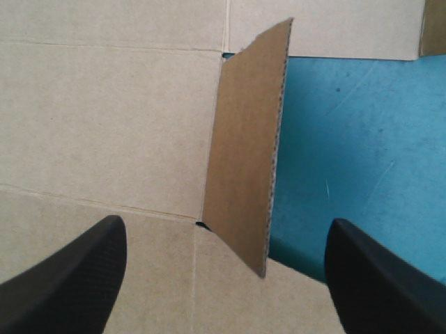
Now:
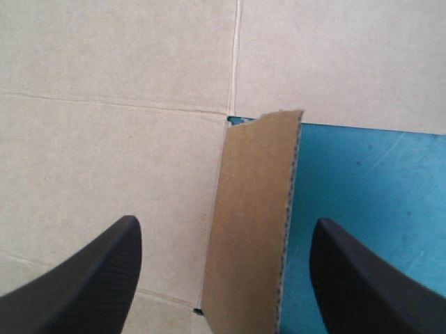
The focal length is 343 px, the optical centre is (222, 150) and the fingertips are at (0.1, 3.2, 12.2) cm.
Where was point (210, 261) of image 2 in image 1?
[209, 178]
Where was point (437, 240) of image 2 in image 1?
[403, 152]
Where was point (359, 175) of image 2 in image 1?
[339, 100]
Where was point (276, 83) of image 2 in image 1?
[266, 20]
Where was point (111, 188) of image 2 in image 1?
[116, 124]
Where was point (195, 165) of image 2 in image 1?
[194, 98]
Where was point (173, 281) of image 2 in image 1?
[177, 200]
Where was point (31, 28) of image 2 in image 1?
out of view
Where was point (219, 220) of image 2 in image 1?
[217, 141]
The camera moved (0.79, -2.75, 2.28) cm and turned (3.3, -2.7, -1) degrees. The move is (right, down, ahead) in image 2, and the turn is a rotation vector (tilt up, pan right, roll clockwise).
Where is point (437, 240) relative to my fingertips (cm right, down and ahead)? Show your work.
Match in image 1: (403, 152)
Lens distortion: small
Corrected for the turn = (403, 152) rotated by (-3.3, 2.7, 1) degrees = (424, 176)
Disparity in y = 176 - 240 = -64 px
Pixels from centre = 176 - 150 = 26 px
Depth = (focal length × move down - pixels from centre × move ahead) / disparity = (343 × (-2.75) - 26 × 2.28) / (-64) = (-943.25 - 59.28) / (-64) = -1002.53 / (-64) = 15.7 cm
Right of the camera = (x - centre x) × depth / focal length = (437 - 222) × 15.7 / 343 = 9.8 cm
Down from the camera = (y - centre y) × depth / focal length = (240 - 150) × 15.7 / 343 = 4.1 cm
Offset = (right, down, depth) - fingertips = (9.8, 4.1, 15.7) - (0.1, 3.2, 12.2) = (9.7, 0.9, 3.5) cm
Is that point where the fingertips would close? no
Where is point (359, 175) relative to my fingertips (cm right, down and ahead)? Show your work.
Match in image 1: (339, 100)
Lens distortion: small
Corrected for the turn = (339, 100) rotated by (-3.3, 2.7, 1) degrees = (357, 122)
Disparity in y = 122 - 175 = -53 px
Pixels from centre = 122 - 150 = -28 px
Depth = (focal length × move down - pixels from centre × move ahead) / disparity = (343 × (-2.75) - (-28) × 2.28) / (-53) = (-943.25 - (-63.84)) / (-53) = -879.41 / (-53) = 16.6 cm
Right of the camera = (x - centre x) × depth / focal length = (359 - 222) × 16.6 / 343 = 6.6 cm
Down from the camera = (y - centre y) × depth / focal length = (175 - 150) × 16.6 / 343 = 1.2 cm
Offset = (right, down, depth) - fingertips = (6.6, 1.2, 16.6) - (0.1, 3.2, 12.2) = (6.5, -2.0, 4.4) cm
Is that point where the fingertips would close? no
